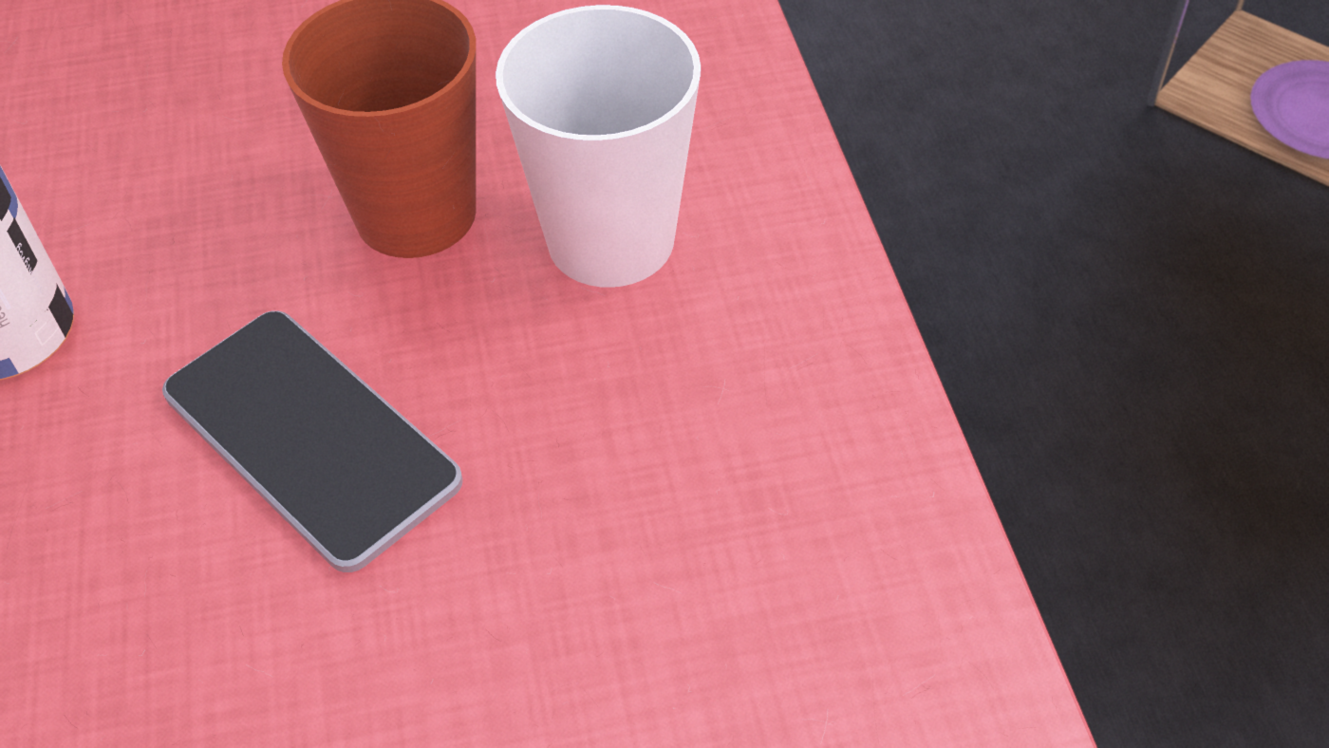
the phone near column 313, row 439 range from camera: 64.5 centimeters
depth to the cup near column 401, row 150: 65.4 centimeters
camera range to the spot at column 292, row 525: 62.2 centimeters
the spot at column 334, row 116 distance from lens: 63.6 centimeters
